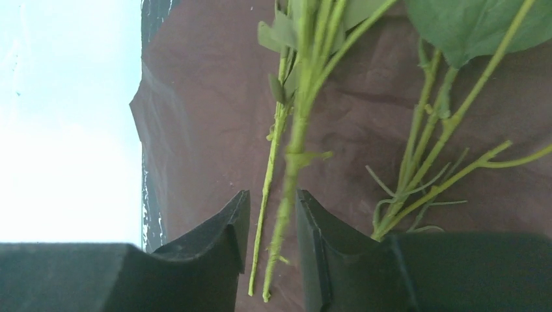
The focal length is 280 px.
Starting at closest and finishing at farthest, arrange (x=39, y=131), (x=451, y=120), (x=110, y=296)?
1. (x=110, y=296)
2. (x=451, y=120)
3. (x=39, y=131)

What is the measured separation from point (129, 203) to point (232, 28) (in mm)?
381

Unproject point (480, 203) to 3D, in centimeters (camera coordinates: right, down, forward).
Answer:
(10.0, 2.2, 13.6)

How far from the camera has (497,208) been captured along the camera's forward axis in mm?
132

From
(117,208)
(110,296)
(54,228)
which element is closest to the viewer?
(110,296)

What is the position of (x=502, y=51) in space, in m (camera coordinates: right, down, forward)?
(0.086, -0.041, 0.106)

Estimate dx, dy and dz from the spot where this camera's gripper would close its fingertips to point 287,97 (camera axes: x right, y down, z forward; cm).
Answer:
(1.5, -5.9, 4.2)

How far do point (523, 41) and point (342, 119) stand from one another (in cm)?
9.5

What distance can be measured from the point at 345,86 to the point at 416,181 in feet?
0.233

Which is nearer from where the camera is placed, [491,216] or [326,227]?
[326,227]

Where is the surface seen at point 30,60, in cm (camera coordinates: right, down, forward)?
(-33.0, -13.3, 37.5)

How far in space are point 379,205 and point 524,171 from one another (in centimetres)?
7.2

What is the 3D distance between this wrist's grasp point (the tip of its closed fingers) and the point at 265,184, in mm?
92

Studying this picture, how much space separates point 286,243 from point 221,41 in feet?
0.620

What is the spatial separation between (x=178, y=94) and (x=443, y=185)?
284 mm

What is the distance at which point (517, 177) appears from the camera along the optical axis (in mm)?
125

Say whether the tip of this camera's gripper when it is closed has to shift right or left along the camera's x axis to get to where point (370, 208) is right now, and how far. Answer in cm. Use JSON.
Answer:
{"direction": "right", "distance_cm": 6.7}

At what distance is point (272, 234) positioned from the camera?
246 mm

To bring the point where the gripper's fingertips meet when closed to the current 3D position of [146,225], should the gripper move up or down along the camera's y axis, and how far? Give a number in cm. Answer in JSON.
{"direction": "down", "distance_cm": 8.8}

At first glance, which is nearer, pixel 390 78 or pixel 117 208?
pixel 390 78

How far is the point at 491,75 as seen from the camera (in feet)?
0.414

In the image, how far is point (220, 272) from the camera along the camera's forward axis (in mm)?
76

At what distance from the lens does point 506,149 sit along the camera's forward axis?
12.6 cm

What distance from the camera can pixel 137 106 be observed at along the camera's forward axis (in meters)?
0.410

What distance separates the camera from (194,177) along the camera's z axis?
1.061 feet

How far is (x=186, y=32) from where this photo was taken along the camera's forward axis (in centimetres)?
29.6

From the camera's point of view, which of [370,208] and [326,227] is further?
[370,208]
